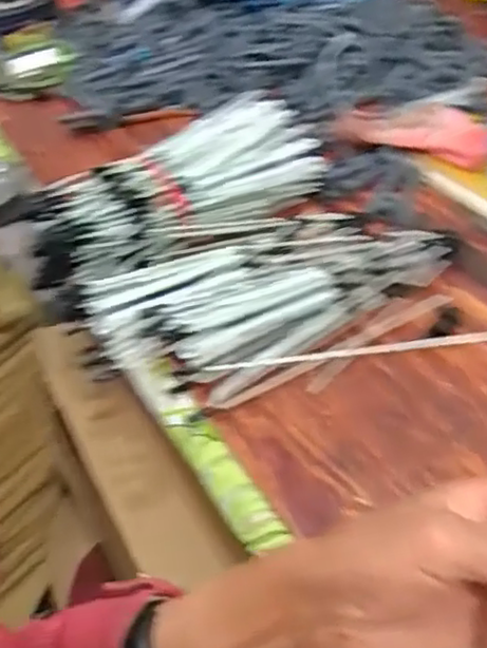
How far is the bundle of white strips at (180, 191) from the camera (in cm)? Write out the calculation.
Opposite edges: (34, 254), (312, 131)
Actual size ~ 30.4 cm
Size in the image = sqrt((312 - 34)**2 + (254 - 131)**2) = 304 px
Focal length ~ 720 px
Distance = focal length * actual size / size in the image = 720 * 30.4 / 304 = 72.0 cm
